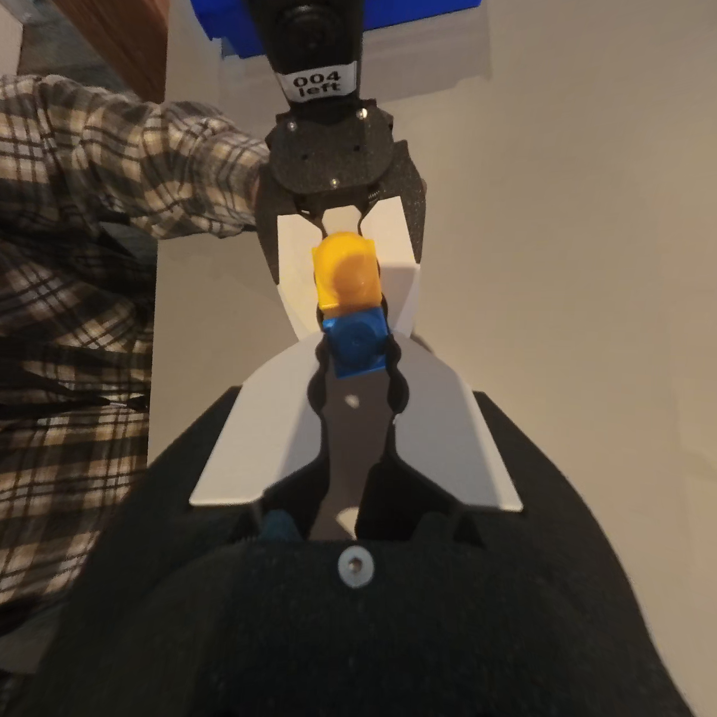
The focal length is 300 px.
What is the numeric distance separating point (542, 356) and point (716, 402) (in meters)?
0.133

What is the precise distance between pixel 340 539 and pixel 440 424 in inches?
9.77

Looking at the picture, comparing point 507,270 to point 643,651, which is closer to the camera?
point 643,651

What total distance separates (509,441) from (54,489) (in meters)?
0.414

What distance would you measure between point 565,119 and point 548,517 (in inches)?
14.84

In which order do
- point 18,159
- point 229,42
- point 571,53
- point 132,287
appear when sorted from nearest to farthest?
point 18,159 < point 571,53 < point 229,42 < point 132,287

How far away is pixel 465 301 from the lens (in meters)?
0.282

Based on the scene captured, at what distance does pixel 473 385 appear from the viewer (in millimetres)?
273

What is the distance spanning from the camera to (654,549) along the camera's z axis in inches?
9.40

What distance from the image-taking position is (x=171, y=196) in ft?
0.917

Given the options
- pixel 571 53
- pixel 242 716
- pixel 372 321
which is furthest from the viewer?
pixel 571 53

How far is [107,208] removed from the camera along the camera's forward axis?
336 millimetres

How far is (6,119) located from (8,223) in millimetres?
95

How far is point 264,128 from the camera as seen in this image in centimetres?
33.3

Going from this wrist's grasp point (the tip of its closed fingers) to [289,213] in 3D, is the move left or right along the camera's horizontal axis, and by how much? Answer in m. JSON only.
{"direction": "left", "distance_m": 0.041}

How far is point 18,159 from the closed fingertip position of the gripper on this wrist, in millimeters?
370

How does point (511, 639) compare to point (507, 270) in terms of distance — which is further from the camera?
point (507, 270)

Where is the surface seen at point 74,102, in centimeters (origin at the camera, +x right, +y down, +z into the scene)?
(-25.6, -23.1, 27.1)

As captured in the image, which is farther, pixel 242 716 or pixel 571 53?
pixel 571 53

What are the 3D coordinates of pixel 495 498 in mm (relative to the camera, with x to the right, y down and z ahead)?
(29, 30, 64)

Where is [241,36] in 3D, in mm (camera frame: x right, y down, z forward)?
(-125, -343, 320)

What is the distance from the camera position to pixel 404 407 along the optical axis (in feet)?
0.295

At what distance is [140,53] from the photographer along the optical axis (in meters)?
0.565

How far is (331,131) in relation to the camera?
0.173 m

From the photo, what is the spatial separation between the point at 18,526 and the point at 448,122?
1.816ft

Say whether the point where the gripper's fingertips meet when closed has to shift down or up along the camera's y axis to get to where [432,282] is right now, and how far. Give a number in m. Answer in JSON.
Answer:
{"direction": "up", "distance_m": 0.064}

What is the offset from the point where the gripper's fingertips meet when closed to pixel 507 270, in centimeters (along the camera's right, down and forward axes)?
(13.8, -7.3, 13.6)
